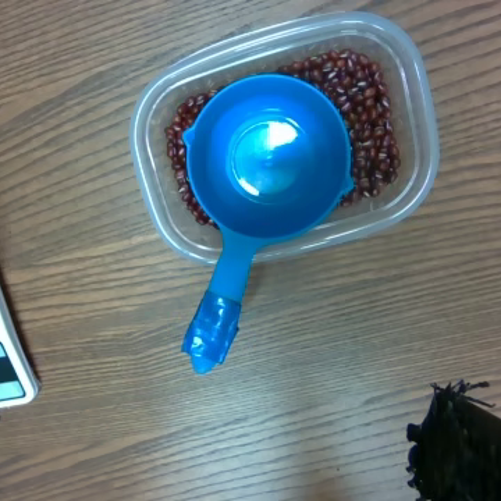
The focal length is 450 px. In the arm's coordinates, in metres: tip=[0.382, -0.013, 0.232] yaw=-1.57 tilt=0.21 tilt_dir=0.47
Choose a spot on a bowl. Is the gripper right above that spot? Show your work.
Bowl: pixel (259, 50)
Going straight down, the gripper lands at: (237, 243)
Gap right in the image ≈ 0.009 m
Gap up in the image ≈ 0.102 m
Image right, in the arm's axes = (cos(yaw), sin(yaw)) = (cos(-1.57), sin(-1.57)) = (0.001, -1.000)
Image up, in the arm's axes = (-sin(yaw), cos(yaw)) = (1.000, 0.001)
Move = gap right · image right + gap up · image up = 0.009 · (0.001, -1.000) + 0.102 · (1.000, 0.001) = (0.102, -0.009) m
New position = tip + move = (0.382, -0.013) + (0.102, -0.009) = (0.484, -0.022) m
Length of the move = √(0.102² + (-0.009)²) = 0.102 m
Lined up (within 0.02 m)? 0.102 ≥ 0.02, so no
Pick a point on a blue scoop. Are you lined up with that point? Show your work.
Blue scoop: pixel (269, 144)
Going straight down, the gripper lands at: (237, 243)
Gap right in the image ≈ 0.016 m
Gap up in the image ≈ 0.054 m
Image right, in the arm's axes = (cos(yaw), sin(yaw)) = (cos(-1.57), sin(-1.57)) = (0.001, -1.000)
Image up, in the arm's axes = (-sin(yaw), cos(yaw)) = (1.000, 0.001)
Move = gap right · image right + gap up · image up = 0.016 · (0.001, -1.000) + 0.054 · (1.000, 0.001) = (0.054, -0.016) m
New position = tip + move = (0.382, -0.013) + (0.054, -0.016) = (0.436, -0.029) m
Length of the move = √(0.054² + (-0.016)²) = 0.056 m
Lined up (within 0.02 m)? 0.056 ≥ 0.02, so no
